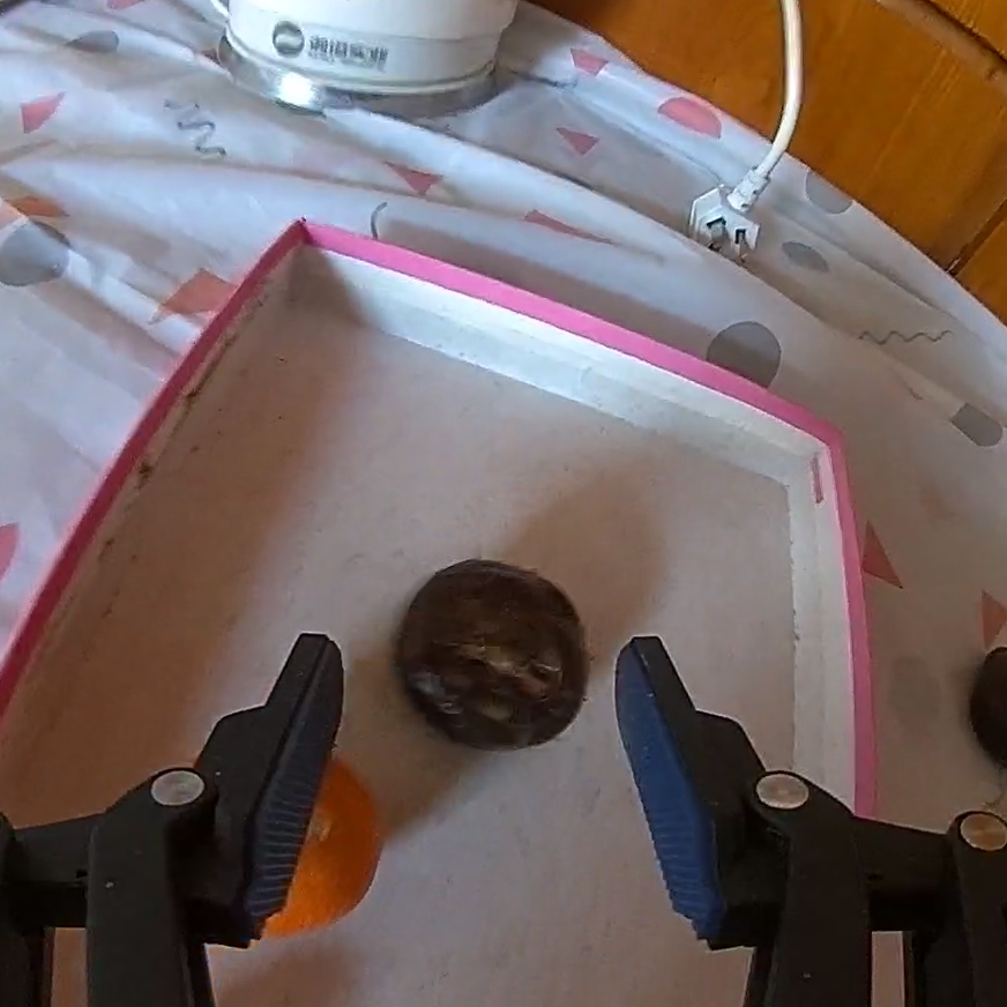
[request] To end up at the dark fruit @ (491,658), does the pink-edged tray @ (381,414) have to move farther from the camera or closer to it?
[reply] Closer
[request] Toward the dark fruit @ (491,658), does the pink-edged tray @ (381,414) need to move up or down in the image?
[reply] Down
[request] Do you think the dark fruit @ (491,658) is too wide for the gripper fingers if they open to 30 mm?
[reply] Yes
